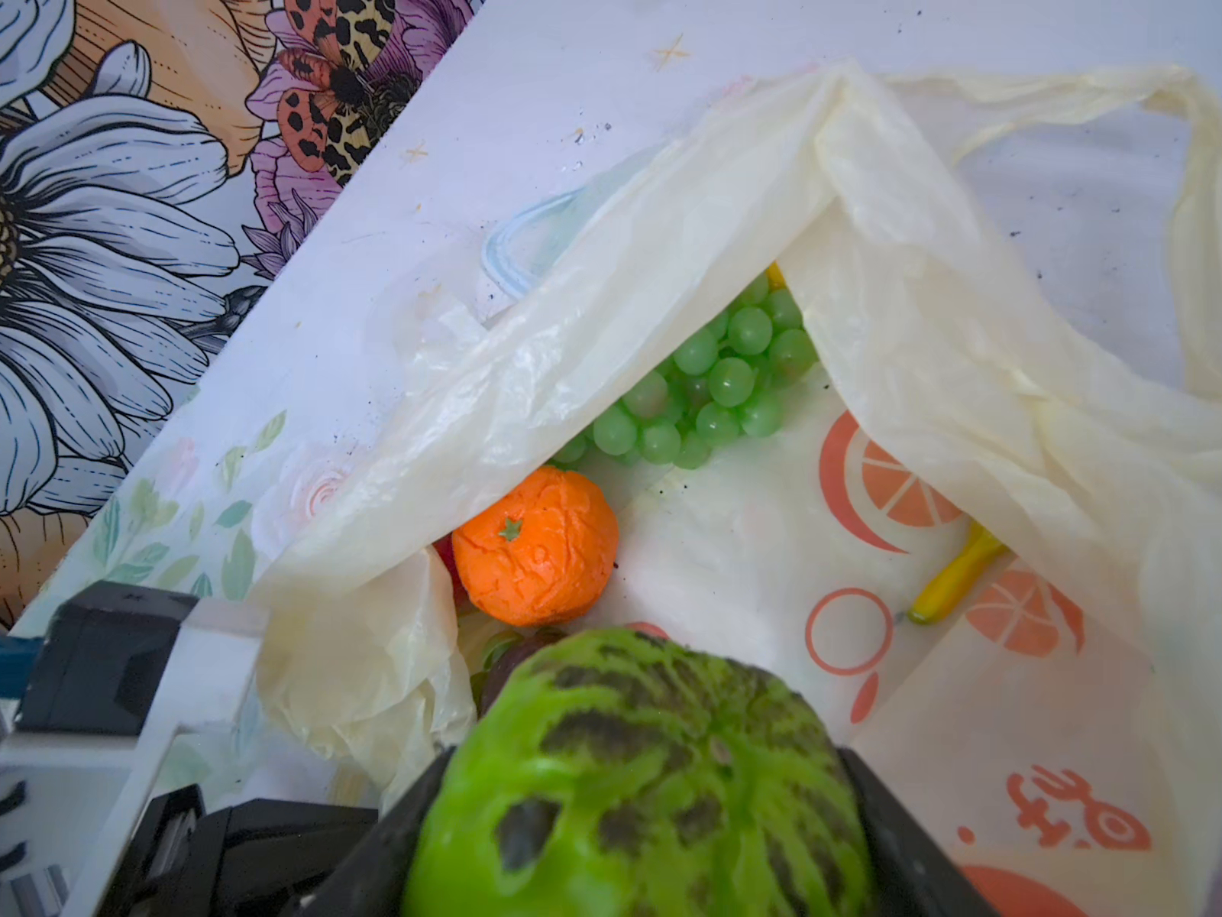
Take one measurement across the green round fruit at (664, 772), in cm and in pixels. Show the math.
Physical span ≈ 5.8 cm
Opposite edges: (445, 772), (845, 772)
Span in the image = 845 − 445 = 400 px
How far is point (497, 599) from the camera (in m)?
0.201
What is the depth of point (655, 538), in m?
0.237
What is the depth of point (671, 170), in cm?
13.0
